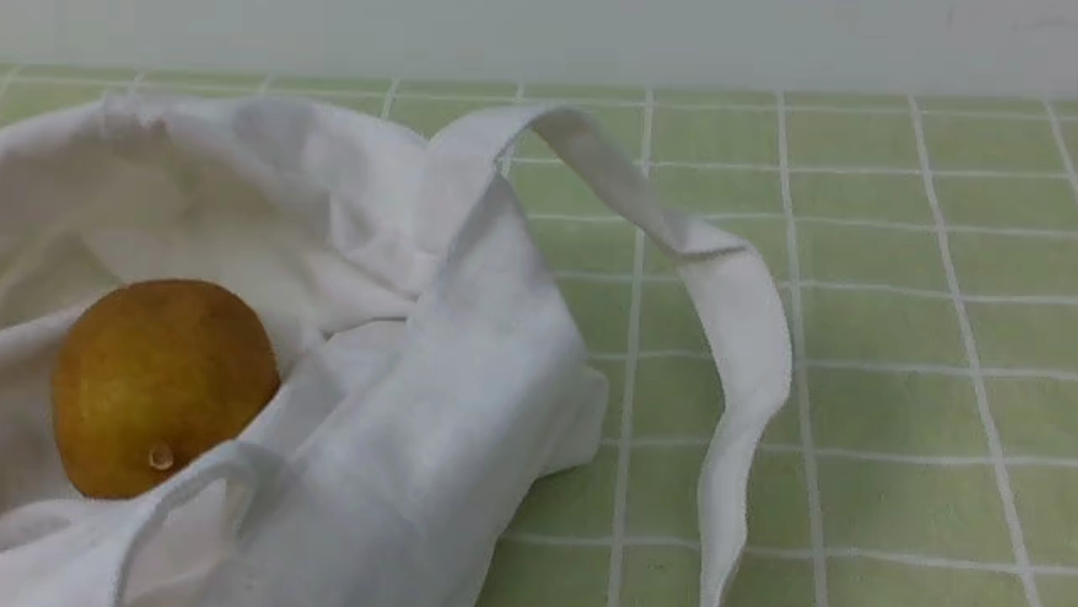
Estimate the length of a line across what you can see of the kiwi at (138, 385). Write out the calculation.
True size ≈ 5.3 cm
Opposite edges: (55, 437), (255, 312)
Apparent size = sqrt((255 - 55)^2 + (437 - 312)^2) = 236 px
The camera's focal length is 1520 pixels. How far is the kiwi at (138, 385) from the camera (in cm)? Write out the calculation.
Distance from the camera = focal length * true size / apparent size = 1520 * 5.3 / 236 = 34.1 cm
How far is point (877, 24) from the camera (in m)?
0.59
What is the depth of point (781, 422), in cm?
43.3
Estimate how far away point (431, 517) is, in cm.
28.6
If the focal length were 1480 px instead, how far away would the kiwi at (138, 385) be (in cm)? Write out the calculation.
Distance from the camera = focal length * true size / apparent size = 1480 * 5.3 / 236 = 33.2 cm
